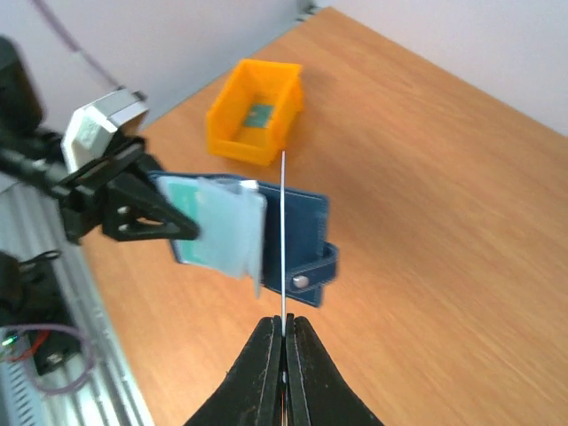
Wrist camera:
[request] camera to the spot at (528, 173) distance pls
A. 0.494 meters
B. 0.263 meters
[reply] A
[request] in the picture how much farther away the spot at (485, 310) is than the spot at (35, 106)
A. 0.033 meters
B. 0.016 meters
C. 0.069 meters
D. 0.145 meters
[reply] D
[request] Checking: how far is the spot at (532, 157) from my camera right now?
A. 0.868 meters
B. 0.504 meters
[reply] B
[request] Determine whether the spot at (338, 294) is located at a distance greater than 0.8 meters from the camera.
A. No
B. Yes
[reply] A
